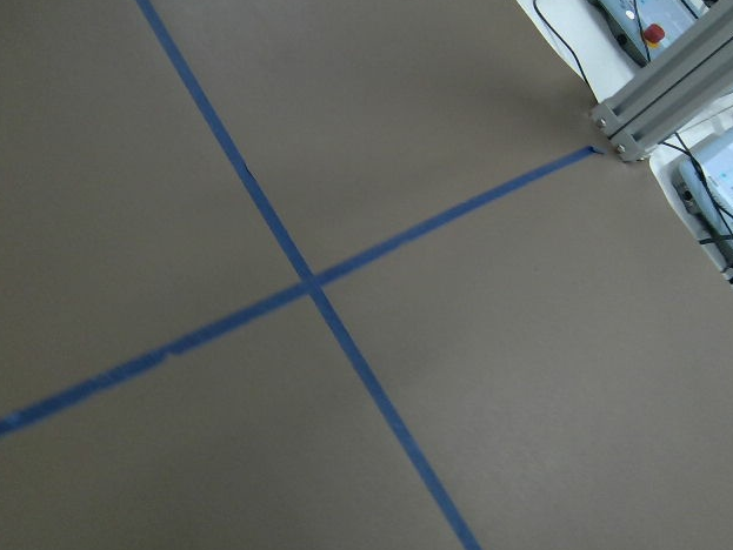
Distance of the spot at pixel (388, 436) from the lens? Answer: 34.8 centimetres
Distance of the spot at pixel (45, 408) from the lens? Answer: 28.4 centimetres
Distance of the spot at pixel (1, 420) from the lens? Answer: 27.5 centimetres
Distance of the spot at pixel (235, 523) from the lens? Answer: 29.6 centimetres
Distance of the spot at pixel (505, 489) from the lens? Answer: 36.4 centimetres
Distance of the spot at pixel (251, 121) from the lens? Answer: 40.7 centimetres
